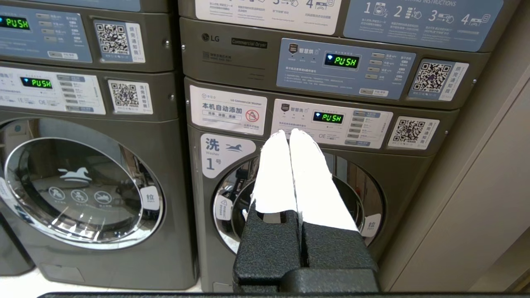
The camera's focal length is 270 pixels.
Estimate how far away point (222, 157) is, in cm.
74.8
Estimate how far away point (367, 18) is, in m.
0.52
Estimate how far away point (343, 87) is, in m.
0.60
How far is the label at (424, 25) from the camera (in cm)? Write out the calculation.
Actual span ≈ 29.5 cm
Opposite edges: (345, 25), (492, 25)
Span in the image = 492 - 345 = 147 px
Depth = focal length × actual span / span in the image = 270 × 29.5 / 147 = 54.2 cm
